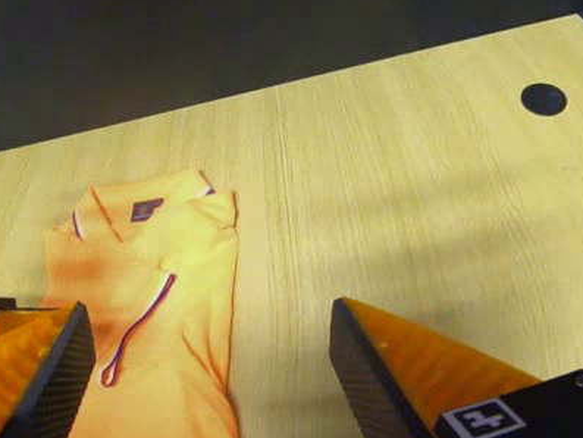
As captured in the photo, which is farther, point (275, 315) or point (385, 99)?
point (385, 99)

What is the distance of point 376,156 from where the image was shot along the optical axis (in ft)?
1.555

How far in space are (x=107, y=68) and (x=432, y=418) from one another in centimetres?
56.6

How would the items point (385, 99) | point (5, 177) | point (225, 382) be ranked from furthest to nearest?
point (5, 177)
point (385, 99)
point (225, 382)

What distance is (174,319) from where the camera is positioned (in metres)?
0.399

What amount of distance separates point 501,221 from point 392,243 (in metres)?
0.099

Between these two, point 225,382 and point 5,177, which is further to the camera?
point 5,177

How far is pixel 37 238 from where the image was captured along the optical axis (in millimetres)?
512

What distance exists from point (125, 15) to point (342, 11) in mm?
249

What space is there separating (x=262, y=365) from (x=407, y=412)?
0.281 m

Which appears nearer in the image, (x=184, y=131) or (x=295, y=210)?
(x=295, y=210)

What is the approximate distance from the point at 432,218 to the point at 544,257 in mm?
111

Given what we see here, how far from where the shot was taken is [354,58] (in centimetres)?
55.3

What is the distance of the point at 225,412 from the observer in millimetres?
339

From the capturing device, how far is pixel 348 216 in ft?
1.434

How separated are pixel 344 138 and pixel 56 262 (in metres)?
0.350

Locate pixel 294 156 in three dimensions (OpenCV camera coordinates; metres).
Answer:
(0.004, -0.075, 0.505)

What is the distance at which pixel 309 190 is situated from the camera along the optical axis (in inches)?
18.47

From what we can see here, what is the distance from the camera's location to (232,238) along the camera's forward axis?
450 mm

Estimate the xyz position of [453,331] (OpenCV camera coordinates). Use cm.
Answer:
(12.6, 10.3, 34.3)

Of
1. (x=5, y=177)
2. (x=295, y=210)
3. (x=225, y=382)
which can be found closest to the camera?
(x=225, y=382)

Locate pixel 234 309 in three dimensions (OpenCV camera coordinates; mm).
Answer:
(-46, 90, 404)

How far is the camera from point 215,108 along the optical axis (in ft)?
1.940
